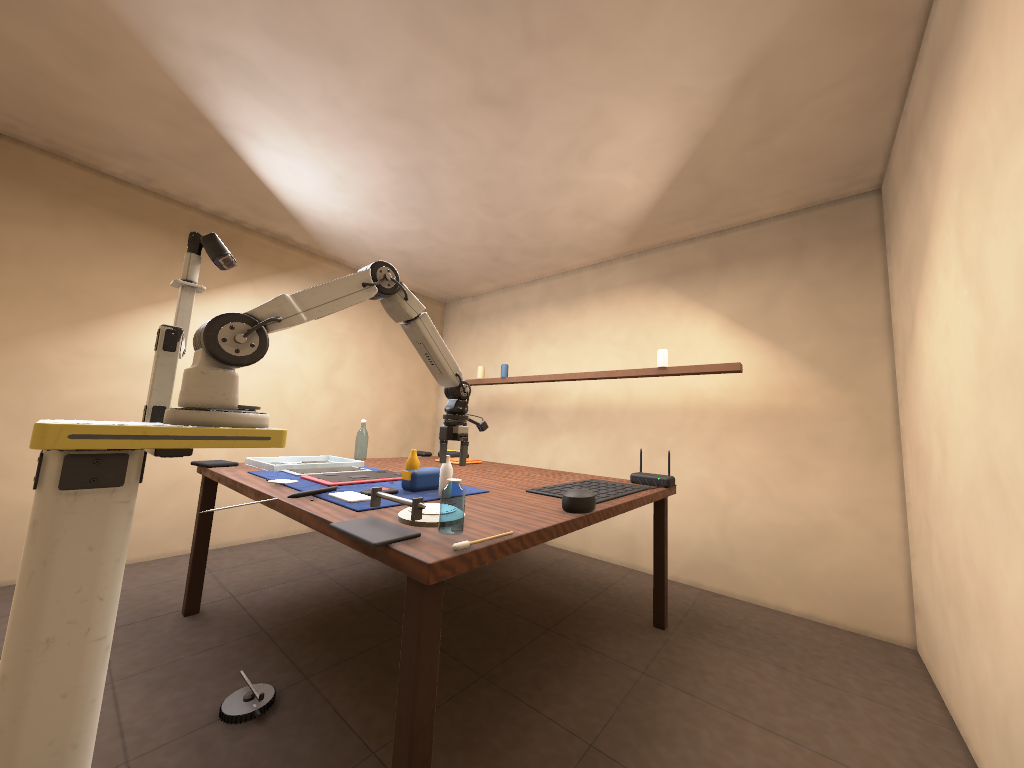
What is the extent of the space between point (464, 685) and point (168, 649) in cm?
132.5

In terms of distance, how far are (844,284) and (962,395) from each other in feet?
4.540

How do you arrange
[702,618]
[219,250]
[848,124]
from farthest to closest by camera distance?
[702,618] > [848,124] > [219,250]

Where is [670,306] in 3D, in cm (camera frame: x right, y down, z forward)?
(126.7, -61.9, 291.7)

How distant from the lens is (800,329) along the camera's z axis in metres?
2.375

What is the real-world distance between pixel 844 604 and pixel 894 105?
8.463 feet

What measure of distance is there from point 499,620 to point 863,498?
7.155 ft

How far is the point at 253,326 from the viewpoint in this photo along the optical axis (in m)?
0.607

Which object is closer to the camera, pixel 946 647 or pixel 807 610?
pixel 946 647

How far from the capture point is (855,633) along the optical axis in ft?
6.693

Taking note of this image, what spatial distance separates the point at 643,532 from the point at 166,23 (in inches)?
150.07

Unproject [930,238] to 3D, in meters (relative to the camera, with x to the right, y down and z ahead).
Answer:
(1.630, -0.567, 1.422)

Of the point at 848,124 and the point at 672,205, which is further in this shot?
the point at 672,205

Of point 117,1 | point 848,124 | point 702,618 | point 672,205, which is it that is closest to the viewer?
point 117,1

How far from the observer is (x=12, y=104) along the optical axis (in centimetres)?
192.5

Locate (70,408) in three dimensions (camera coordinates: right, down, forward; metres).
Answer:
(-2.777, 0.154, 2.296)

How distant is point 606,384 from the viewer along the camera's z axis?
317.8cm

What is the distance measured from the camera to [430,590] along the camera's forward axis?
78.3 centimetres

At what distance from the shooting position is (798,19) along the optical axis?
1.357 m

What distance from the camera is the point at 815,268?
93.14 inches

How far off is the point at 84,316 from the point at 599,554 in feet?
13.126

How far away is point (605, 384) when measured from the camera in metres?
3.184

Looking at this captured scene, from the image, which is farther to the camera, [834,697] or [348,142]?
[348,142]
